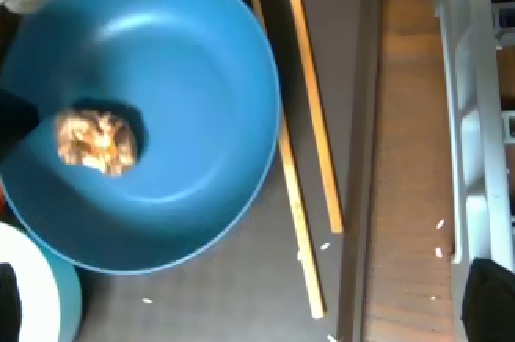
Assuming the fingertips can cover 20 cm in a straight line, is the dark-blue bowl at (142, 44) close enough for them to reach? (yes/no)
No.
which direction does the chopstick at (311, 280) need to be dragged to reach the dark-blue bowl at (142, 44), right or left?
Left.
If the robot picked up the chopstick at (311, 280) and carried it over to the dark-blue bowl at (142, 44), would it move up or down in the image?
Up.
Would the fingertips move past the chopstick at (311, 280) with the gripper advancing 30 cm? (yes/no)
Yes.
